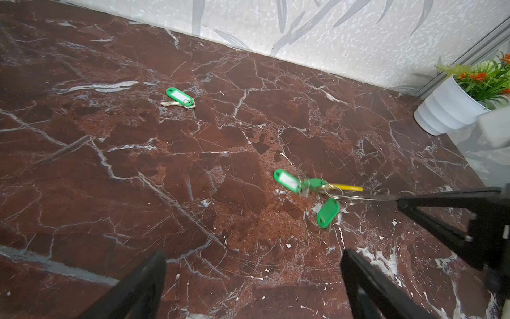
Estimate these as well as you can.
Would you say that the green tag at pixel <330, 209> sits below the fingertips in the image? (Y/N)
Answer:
N
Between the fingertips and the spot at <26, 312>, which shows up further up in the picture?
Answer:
the fingertips
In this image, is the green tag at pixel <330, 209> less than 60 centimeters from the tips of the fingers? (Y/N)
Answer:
Y
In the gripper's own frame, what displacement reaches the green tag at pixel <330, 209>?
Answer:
right: 12.5 centimeters, then down: 11.0 centimeters, then forward: 16.0 centimeters
